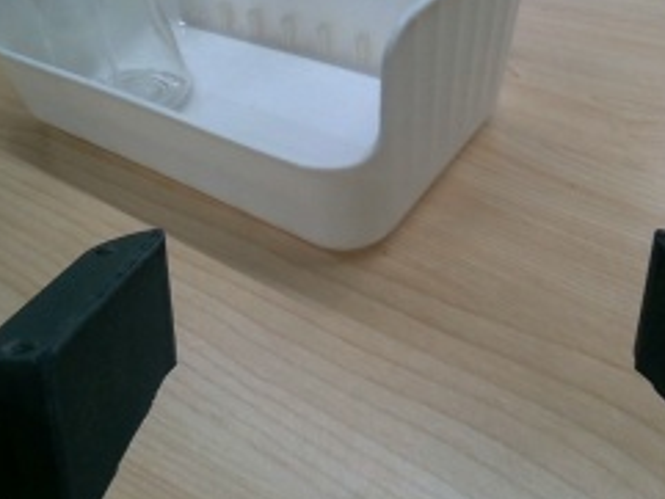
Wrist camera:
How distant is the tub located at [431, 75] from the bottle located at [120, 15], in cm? 15.8
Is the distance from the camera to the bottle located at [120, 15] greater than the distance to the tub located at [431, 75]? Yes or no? yes
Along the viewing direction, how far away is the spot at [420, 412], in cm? 18.3
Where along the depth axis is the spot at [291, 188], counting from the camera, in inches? 8.0
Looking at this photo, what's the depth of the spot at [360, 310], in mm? 211
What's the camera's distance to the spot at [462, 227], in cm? 23.4
